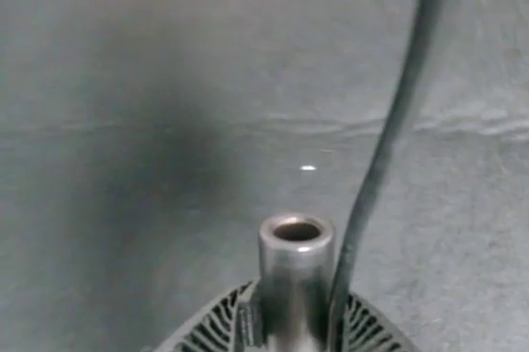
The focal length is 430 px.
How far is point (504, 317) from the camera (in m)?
0.224
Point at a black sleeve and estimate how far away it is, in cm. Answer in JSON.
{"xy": [296, 288], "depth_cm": 11.3}
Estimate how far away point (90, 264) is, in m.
0.275
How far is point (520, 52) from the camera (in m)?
0.225
